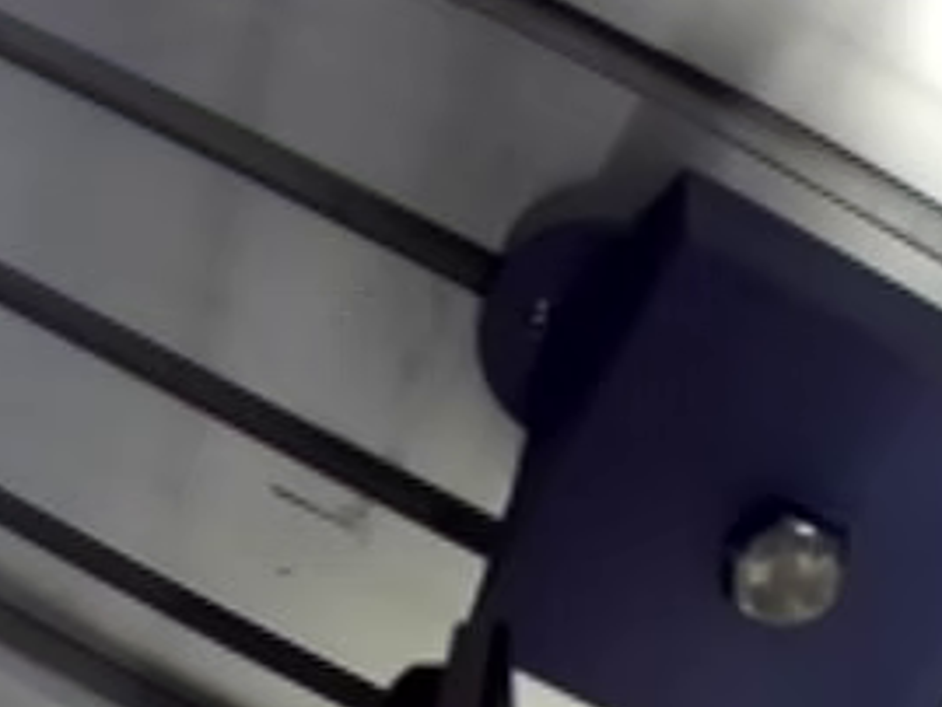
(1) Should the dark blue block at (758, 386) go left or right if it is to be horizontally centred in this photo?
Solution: left
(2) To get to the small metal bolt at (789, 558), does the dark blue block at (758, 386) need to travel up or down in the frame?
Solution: down
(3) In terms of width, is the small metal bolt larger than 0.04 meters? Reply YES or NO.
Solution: NO.
